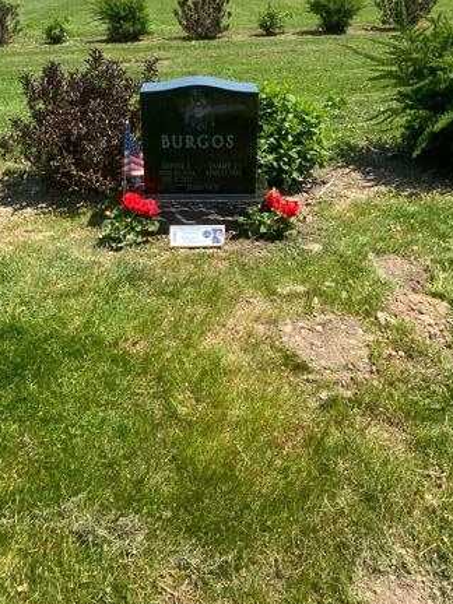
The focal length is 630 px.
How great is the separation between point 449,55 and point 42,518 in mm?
5215

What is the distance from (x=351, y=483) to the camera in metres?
2.94

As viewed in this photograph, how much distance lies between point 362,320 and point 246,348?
0.78 meters

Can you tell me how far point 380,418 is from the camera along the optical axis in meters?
3.29

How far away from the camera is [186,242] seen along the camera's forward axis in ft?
15.7

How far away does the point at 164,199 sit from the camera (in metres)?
5.15

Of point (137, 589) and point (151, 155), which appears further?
point (151, 155)

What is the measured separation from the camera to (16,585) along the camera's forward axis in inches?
102

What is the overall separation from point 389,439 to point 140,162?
3329mm

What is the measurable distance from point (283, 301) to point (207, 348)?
0.69 meters

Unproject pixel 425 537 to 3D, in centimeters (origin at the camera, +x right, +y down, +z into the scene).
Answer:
(79, 90, 276)

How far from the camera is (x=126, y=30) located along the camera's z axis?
14.9 m

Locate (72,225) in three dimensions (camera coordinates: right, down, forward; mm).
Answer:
(-1304, -674, 5214)

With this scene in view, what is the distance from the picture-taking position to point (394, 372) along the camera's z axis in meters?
3.58

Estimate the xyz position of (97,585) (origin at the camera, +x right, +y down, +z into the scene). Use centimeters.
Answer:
(-49, 101, 258)

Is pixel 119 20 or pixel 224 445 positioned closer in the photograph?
pixel 224 445

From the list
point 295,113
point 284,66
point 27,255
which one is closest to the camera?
point 27,255

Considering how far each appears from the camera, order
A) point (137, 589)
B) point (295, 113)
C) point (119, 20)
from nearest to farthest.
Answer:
point (137, 589), point (295, 113), point (119, 20)

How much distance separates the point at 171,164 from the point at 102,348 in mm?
1961

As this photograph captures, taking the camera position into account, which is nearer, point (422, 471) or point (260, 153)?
point (422, 471)

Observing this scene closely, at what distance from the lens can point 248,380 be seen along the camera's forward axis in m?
3.50

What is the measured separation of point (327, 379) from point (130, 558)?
1385 mm

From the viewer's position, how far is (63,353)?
367 centimetres
